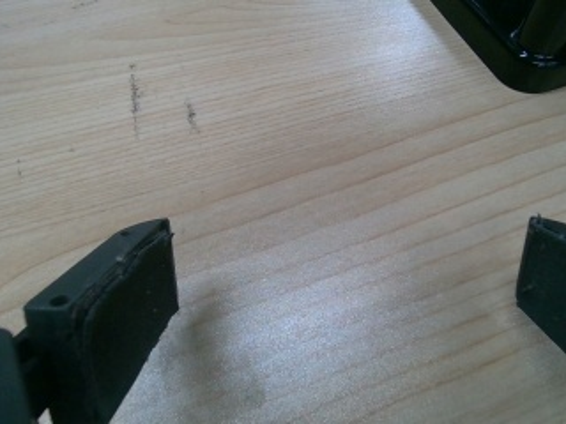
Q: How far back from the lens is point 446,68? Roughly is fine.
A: That's 15 cm.
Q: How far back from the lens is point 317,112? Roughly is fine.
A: That's 14 cm.
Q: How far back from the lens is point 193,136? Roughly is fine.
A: That's 14 cm.
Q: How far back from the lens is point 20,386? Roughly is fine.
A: That's 5 cm.
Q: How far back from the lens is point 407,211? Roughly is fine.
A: That's 12 cm.
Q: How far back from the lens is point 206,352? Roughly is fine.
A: That's 11 cm.
